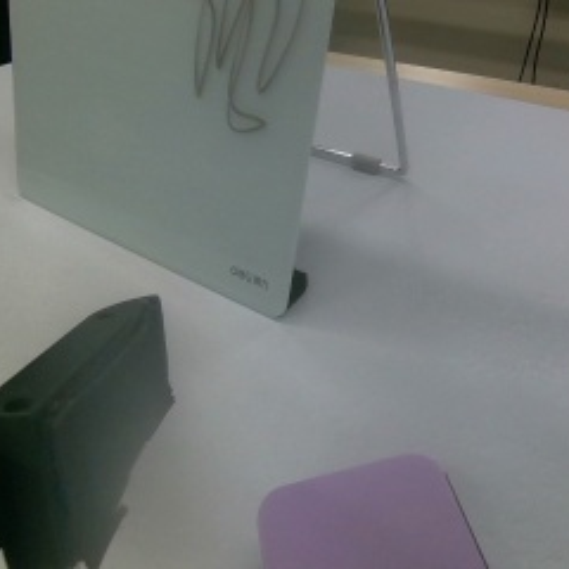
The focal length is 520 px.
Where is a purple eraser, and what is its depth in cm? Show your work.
Pixel: (373, 515)
Opposite edges: (259, 512), (461, 512)
Size in the image = 461 - 259 = 202 px
Actual size ≈ 5.2 cm
Distance from the camera = focal length × actual size / size in the image = 520 × 5.2 / 202 = 13.4 cm
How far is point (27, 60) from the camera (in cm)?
28.1
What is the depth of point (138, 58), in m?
0.23
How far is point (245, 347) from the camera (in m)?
0.21
